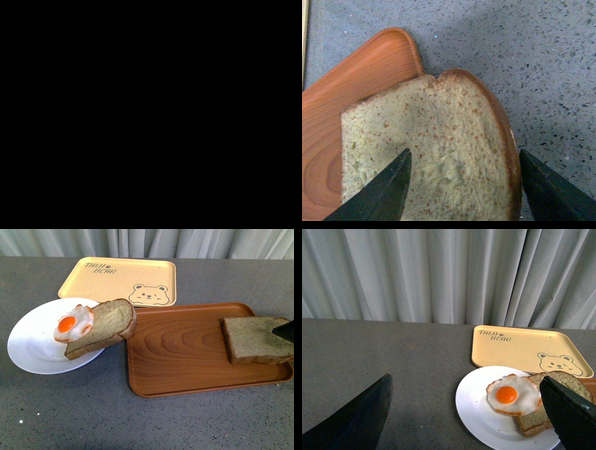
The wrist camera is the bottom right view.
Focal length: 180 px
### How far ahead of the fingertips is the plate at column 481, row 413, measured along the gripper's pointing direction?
167 millimetres.

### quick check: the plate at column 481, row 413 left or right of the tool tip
Right.

